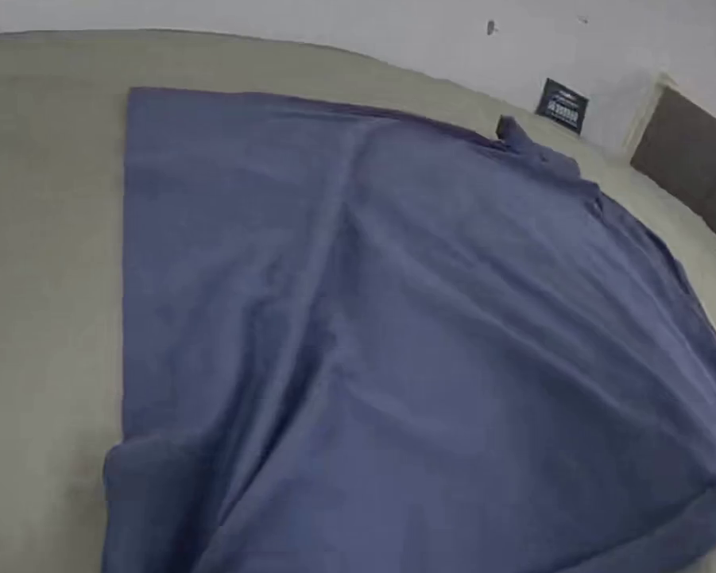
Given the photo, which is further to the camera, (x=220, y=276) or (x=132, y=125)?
(x=132, y=125)

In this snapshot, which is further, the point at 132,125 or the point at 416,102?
the point at 416,102

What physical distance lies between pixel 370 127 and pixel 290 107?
78mm

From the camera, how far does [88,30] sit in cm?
82.5

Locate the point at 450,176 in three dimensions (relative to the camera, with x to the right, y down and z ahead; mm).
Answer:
(84, -97, 399)

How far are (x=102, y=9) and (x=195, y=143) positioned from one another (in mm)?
870

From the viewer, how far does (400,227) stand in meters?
0.298

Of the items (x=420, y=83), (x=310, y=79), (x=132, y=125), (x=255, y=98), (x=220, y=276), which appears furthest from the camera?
(x=420, y=83)

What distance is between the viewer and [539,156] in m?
0.577

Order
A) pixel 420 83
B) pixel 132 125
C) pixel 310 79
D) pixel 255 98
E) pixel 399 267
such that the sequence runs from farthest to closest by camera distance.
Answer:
pixel 420 83 > pixel 310 79 > pixel 255 98 > pixel 132 125 > pixel 399 267

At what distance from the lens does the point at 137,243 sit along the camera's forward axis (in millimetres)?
216

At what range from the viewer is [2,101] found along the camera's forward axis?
339mm

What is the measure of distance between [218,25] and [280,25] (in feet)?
0.466

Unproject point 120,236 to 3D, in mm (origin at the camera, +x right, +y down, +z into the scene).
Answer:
(-122, -31, 217)

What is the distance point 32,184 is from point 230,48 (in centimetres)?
60.7

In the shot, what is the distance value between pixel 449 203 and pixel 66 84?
404mm

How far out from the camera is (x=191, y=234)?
23.0 centimetres

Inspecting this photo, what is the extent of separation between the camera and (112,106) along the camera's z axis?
0.359 meters

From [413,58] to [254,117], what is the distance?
87.9 centimetres

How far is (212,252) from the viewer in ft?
0.730

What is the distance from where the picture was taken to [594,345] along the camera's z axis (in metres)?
0.290

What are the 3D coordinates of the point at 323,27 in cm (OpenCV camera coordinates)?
(-3.2, -63.0, 101.5)

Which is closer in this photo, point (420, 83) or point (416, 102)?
point (416, 102)
